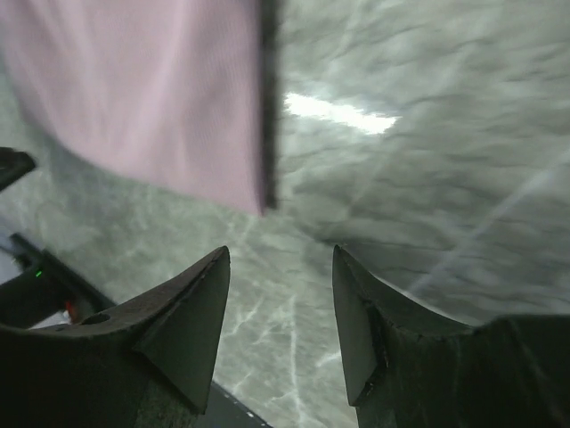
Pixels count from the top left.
Q1. Which is the more faraway one, the spot at (408, 14) or the spot at (95, 142)?
A1. the spot at (95, 142)

Q2. Distance of the spot at (365, 41) from the lens? A rough figure will do.
A2. ~11 centimetres

Q3. Find the distance between the spot at (379, 187) and the camera. A rough figure will do.
A3. ~13 centimetres

Q4. Say the depth of the spot at (91, 277). A rough figure will do.
A4. ~37 centimetres

Q5. how far the spot at (91, 277) from the spot at (95, 142)
A rough figure will do.
A5. ~22 centimetres

